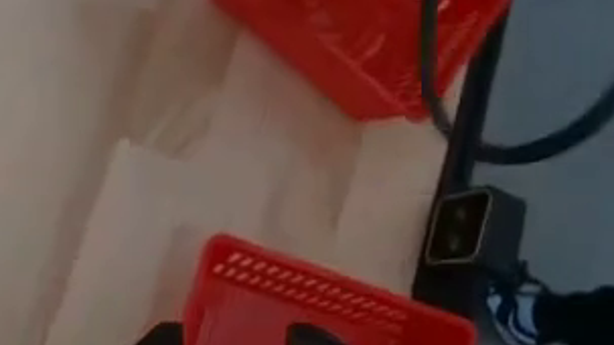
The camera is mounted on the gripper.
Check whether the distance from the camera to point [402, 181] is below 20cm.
No
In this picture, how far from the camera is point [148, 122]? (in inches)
Depth: 14.6in.
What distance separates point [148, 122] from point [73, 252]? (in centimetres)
Straight line: 8.6cm.
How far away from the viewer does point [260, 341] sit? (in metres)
It's about 0.365m away.
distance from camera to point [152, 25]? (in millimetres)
Close to 385mm.
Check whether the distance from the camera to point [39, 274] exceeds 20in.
No
